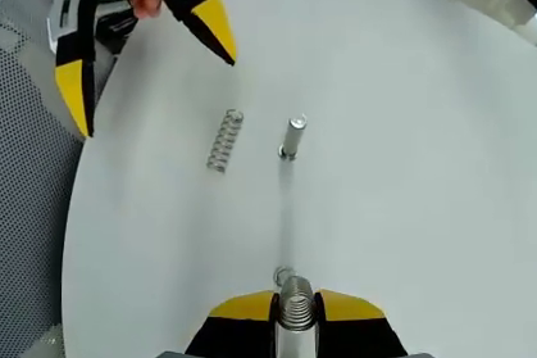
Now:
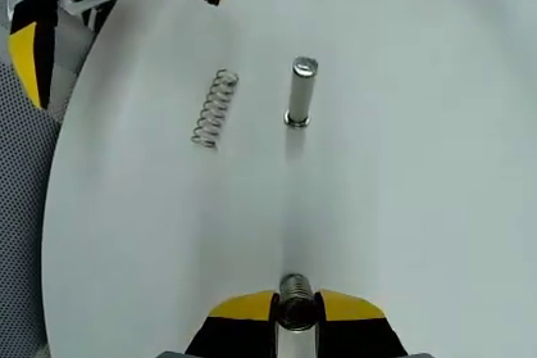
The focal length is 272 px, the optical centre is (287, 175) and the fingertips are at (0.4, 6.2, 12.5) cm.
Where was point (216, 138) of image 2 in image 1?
[225, 164]
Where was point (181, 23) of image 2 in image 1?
[193, 59]
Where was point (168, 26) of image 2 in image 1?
[182, 61]
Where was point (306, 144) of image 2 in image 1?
[297, 172]
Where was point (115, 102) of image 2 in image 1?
[136, 128]
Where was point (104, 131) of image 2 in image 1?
[126, 154]
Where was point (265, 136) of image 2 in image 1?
[265, 165]
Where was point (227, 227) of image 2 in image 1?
[232, 237]
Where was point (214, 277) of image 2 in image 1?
[216, 282]
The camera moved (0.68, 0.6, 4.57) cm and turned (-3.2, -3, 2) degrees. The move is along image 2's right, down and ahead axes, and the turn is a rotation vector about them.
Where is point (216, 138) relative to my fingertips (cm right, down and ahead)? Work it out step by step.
Match in image 1: (225, 164)
Lens distortion: small
Without the rotation = (225, 164) rotated by (3.2, 3, -2) degrees = (239, 151)
Disparity in x = 239 - 216 = 23 px
Pixels from centre = 239 - 287 = -48 px
Depth = (focal length * move right - pixels from centre * move ahead) / disparity = (272 * 0.68 - (-48) * 4.57) / 23 = (184.96 - (-219.36)) / 23 = 404.32 / 23 = 17.6 cm
Right of the camera ≈ -4.8 cm
Down from the camera ≈ -2.5 cm
From the fingertips = (right, down, depth) - fingertips = (-4.8, -2.5, 17.6) - (0.4, 6.2, 12.5) = (-5.2, -8.7, 5.1) cm
Would the fingertips close on that exact spot? no
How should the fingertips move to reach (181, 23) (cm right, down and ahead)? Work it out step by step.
Match in image 1: (193, 59)
Lens distortion: too large to triangulate
Estimated depth ≈ 19.5 cm
Right of the camera ≈ -9.1 cm
Down from the camera ≈ -13.0 cm
From the fingertips = (right, down, depth) - fingertips = (-9.1, -13.0, 19.5) - (0.4, 6.2, 12.5) = (-9.5, -19.2, 7.0) cm
Would the fingertips close on that exact spot? no
